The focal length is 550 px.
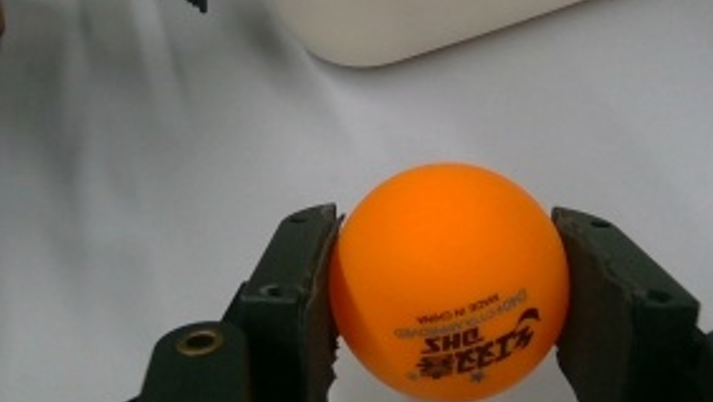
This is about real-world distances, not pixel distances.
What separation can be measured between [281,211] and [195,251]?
0.029 metres

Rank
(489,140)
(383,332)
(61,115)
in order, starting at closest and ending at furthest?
1. (383,332)
2. (489,140)
3. (61,115)

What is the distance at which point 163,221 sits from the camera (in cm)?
18.0

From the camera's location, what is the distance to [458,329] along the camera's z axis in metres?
0.065

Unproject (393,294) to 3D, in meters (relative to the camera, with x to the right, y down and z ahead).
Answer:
(0.005, 0.011, 0.067)

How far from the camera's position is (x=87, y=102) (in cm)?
21.1

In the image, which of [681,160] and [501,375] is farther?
[681,160]

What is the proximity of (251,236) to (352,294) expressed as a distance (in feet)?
0.347

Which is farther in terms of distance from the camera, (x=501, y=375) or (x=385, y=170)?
(x=385, y=170)

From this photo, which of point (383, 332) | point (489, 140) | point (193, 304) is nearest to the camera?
point (383, 332)

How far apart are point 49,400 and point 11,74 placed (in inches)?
5.32

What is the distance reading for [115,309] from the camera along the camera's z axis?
165 mm

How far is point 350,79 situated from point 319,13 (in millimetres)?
33

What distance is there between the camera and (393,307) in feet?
0.220

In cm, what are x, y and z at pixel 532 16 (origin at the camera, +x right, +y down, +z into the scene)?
(6.5, -6.8, 20.0)

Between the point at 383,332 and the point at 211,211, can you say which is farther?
the point at 211,211

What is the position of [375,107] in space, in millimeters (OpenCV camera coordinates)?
(7, -33, 196)

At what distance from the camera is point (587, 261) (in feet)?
0.246

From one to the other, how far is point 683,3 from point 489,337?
206 millimetres

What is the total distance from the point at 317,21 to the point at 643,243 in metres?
0.123

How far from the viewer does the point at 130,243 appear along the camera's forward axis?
17.7 centimetres

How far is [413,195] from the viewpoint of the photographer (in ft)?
0.241

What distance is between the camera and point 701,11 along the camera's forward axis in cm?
20.6
